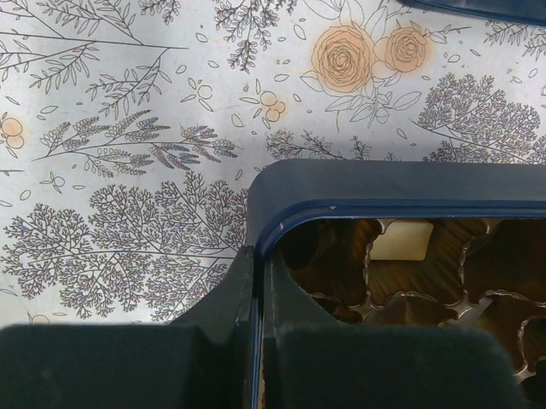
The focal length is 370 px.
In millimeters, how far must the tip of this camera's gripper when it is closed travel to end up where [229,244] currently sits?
83

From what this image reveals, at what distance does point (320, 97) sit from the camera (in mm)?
222

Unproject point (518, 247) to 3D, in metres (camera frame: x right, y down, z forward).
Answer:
(0.117, 0.021, 0.175)

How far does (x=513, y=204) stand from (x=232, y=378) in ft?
0.416

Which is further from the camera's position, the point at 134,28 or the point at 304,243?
the point at 134,28

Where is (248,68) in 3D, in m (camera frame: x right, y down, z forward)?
(-0.014, -0.078, 0.211)

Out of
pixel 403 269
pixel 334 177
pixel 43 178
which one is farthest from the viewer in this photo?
pixel 43 178

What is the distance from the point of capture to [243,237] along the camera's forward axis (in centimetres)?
23.0

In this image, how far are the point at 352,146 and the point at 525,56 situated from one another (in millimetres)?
131

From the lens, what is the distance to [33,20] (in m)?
0.187

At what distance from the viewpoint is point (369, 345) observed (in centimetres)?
3.3

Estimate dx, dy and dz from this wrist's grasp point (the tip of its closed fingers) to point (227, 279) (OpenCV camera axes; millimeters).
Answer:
(-8, 1, -43)

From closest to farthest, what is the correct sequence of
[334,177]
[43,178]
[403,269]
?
[334,177], [403,269], [43,178]

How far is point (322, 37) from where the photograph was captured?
0.709ft

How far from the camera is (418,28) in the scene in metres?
0.226

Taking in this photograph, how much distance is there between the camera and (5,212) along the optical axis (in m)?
0.202

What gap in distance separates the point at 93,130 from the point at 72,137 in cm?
1.2

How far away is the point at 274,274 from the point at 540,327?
0.167 metres

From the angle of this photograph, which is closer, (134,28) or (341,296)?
(341,296)

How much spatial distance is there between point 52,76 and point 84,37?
0.089 ft

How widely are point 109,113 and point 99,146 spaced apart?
19 millimetres

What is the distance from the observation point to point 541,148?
25.8 cm

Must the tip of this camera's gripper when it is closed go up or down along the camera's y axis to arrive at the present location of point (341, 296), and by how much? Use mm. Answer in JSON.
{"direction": "down", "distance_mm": 21}

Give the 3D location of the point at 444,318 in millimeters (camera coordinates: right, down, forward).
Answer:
(76, 50, 161)

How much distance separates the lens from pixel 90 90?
0.651 ft

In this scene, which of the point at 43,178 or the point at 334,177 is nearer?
the point at 334,177

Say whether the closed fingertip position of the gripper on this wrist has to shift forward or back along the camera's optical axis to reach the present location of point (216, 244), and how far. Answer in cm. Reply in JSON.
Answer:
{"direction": "forward", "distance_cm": 7.9}
